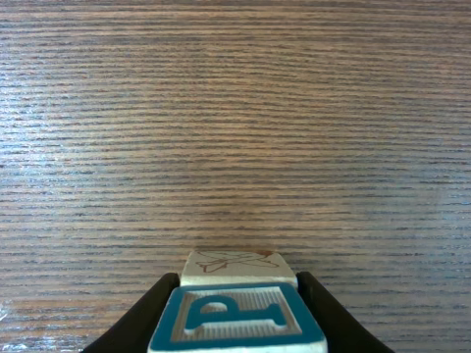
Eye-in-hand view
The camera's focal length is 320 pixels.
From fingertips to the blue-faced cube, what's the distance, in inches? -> 1.3
